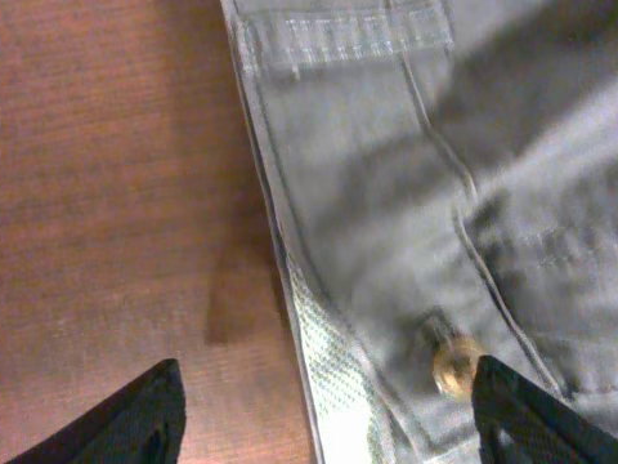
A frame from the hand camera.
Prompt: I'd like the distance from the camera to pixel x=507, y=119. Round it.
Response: 0.11 m

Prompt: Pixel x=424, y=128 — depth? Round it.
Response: 0.11 m

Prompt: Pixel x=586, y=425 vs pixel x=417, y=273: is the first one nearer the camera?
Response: yes

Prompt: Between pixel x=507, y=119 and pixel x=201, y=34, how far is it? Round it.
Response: 0.08 m

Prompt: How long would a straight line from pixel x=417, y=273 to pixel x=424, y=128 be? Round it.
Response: 0.04 m

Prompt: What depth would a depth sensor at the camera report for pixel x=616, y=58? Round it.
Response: 0.11 m

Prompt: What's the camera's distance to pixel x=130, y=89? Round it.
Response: 0.11 m

